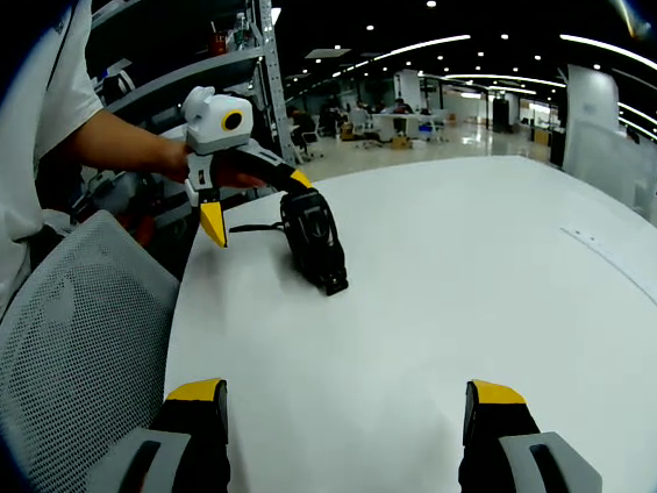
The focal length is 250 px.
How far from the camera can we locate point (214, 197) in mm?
252

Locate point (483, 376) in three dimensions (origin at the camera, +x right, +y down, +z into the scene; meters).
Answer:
(0.111, 0.094, 0.135)

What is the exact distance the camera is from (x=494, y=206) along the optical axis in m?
0.358

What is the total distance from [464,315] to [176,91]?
1.281 m

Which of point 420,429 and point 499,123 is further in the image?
point 499,123

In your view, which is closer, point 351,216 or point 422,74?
point 351,216

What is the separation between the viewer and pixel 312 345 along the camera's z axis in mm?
197

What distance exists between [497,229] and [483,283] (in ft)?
0.430

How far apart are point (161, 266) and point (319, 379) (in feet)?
0.951

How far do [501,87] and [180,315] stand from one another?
6.938 metres

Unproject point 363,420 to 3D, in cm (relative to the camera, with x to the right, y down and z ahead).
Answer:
(2.1, 11.4, 13.2)

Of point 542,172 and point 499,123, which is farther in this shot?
point 499,123

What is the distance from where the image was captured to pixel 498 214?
332 millimetres

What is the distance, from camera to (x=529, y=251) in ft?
0.784

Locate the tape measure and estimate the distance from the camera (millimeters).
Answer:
(312, 238), 246 millimeters

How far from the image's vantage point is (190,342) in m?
0.217

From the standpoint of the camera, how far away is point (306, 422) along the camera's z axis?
13.6 centimetres

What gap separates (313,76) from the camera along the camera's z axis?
501.6 centimetres
